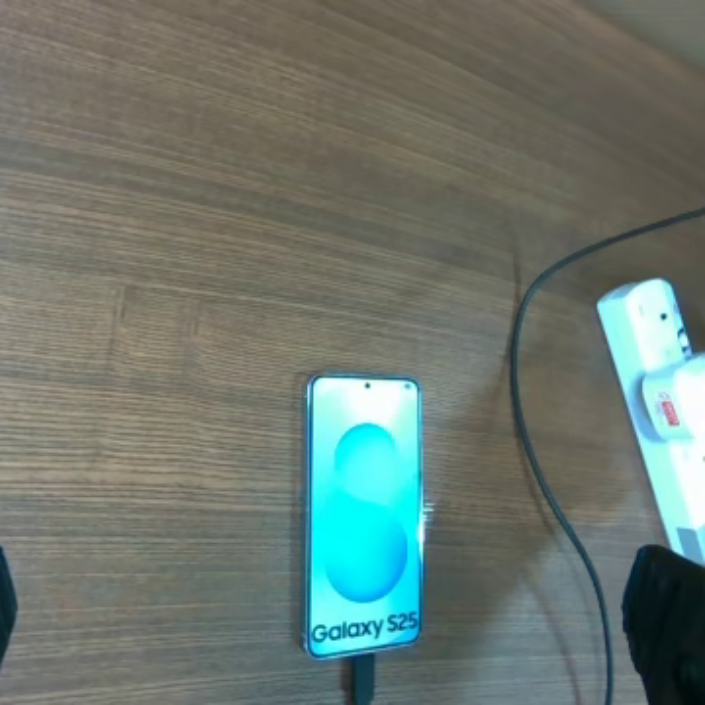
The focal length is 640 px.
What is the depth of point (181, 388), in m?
0.314
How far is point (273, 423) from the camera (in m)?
0.334
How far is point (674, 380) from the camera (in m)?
0.408
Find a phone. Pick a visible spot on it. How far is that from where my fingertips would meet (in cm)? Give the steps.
Where the fingertips would meet: pixel (319, 579), depth ≈ 9.5 cm
Phone: pixel (367, 529), depth ≈ 34.3 cm
Ahead = object depth - fingertip depth = 34.3 - 9.5 = 24.8 cm
Right of the fingertips ≈ 2.3 cm
Down from the fingertips ≈ 6.1 cm
Distance = sqrt(ahead^2 + right^2 + down^2) = sqrt(24.8^2 + 2.3^2 + 6.1^2) = 25.6 cm
